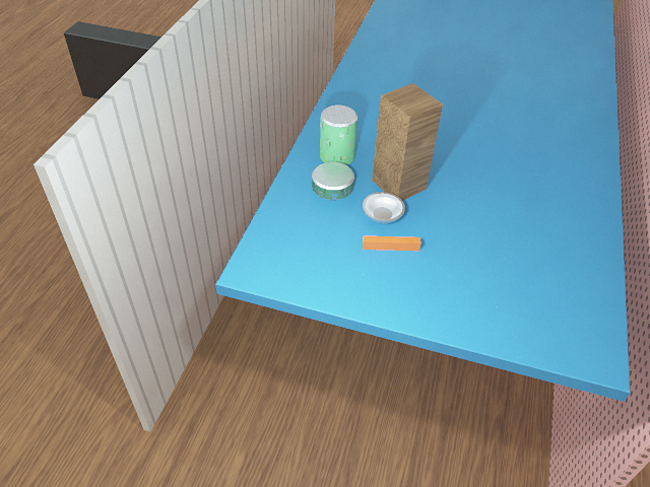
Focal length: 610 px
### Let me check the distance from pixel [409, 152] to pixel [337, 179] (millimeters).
158

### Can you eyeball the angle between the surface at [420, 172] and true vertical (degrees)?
0

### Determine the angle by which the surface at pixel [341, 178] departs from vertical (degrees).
90

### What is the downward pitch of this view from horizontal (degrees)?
47

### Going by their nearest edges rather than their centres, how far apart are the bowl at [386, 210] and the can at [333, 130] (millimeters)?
117

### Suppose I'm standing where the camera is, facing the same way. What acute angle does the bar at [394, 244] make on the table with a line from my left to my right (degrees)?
1

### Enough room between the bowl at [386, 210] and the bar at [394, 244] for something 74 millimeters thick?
No

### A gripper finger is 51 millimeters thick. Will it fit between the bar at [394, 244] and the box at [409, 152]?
Yes

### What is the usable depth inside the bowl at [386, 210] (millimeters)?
20

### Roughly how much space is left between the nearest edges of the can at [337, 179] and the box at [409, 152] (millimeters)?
41

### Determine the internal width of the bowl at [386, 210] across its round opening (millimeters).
72

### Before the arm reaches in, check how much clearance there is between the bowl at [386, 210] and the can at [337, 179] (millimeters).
41

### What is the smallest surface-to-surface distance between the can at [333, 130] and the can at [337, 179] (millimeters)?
17

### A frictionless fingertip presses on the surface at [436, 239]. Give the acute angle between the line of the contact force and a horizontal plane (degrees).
90

